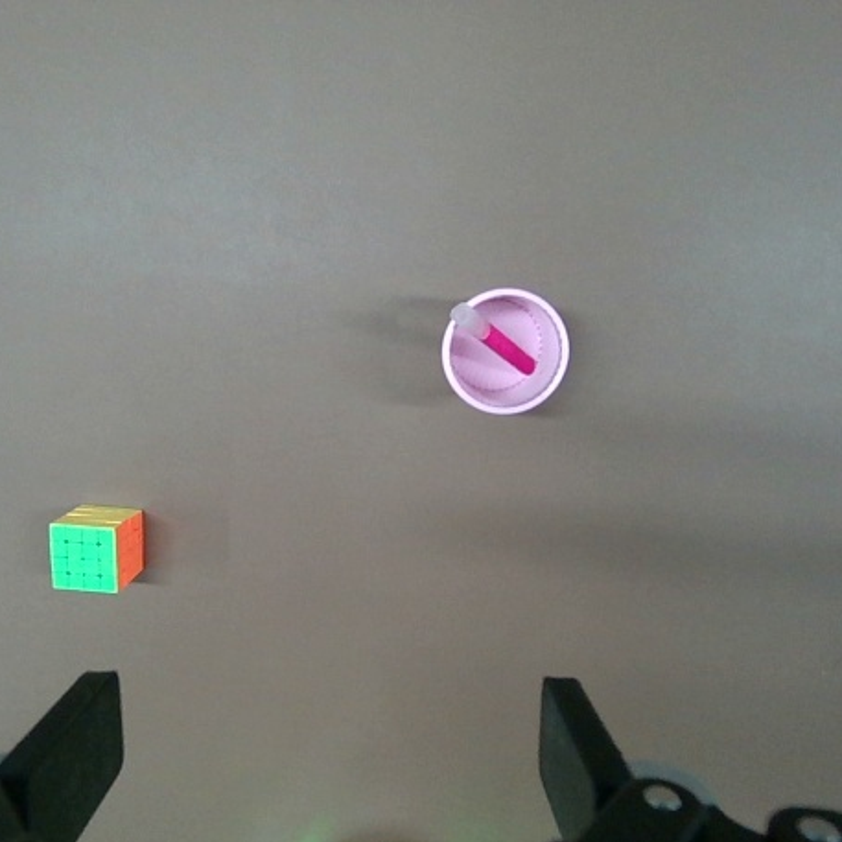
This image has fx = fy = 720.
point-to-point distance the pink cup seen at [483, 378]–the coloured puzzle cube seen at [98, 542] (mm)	356
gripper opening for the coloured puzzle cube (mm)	77
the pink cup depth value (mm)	608
